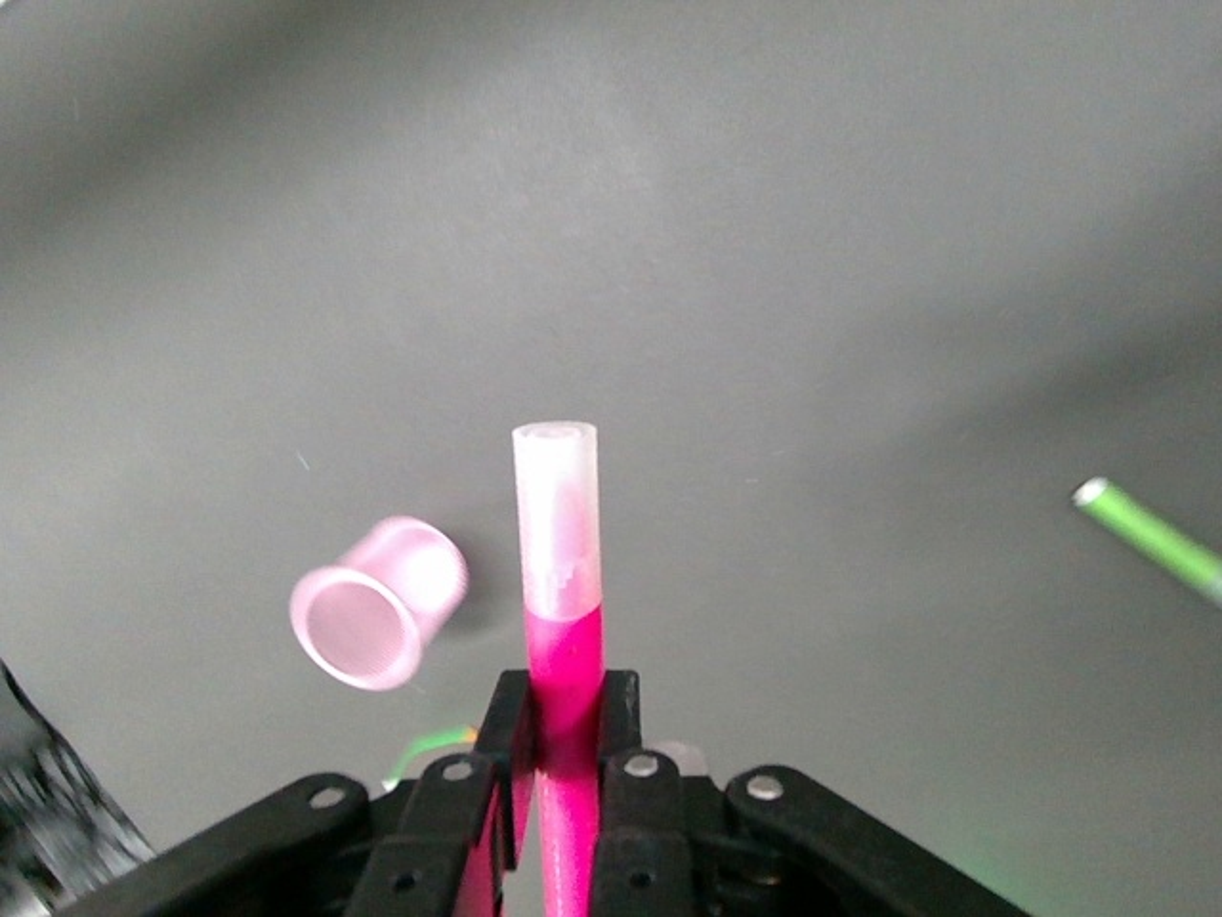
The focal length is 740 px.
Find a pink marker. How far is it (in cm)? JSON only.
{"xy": [554, 453], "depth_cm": 13.7}
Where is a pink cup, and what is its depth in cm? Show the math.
Position in the image: (367, 612)
Edges: (326, 671), (425, 523)
Apparent size = √((425 - 326)² + (671 - 523)²) = 178 px
Actual size ≈ 12.6 cm
Distance = focal length · actual size / apparent size = 740 · 12.6 / 178 = 52.4 cm
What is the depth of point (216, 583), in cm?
64.1
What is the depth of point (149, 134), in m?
0.517
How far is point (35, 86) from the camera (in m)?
0.523
